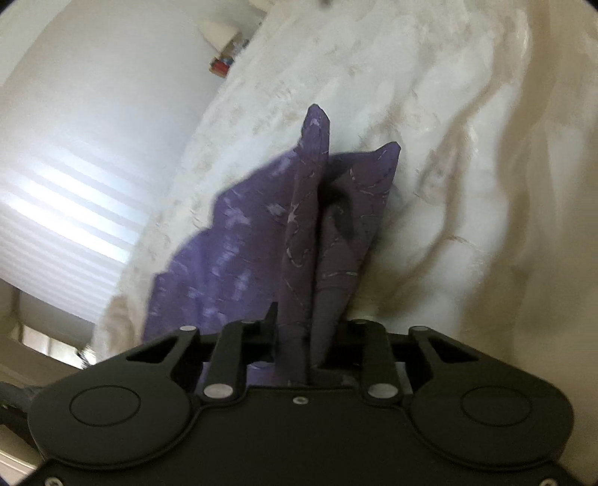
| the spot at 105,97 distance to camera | 1.176 metres. |
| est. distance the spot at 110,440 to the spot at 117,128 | 1.797 metres. |
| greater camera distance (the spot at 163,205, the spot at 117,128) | The spot at 117,128. |
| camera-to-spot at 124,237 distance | 1.442 metres. |
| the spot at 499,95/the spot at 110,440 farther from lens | The spot at 499,95. |
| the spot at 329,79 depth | 0.319 metres. |
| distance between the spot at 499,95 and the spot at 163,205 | 0.863 metres. |
